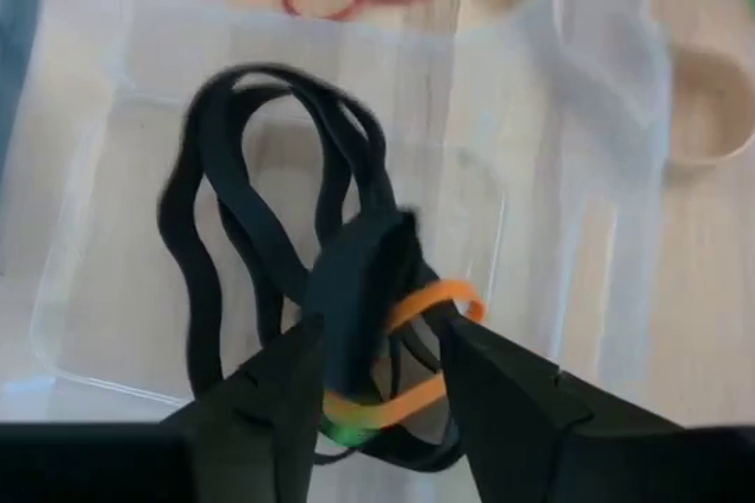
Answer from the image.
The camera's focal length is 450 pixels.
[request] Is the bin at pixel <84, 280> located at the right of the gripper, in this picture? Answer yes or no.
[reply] No.
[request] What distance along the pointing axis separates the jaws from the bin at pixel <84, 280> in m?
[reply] 0.07 metres.
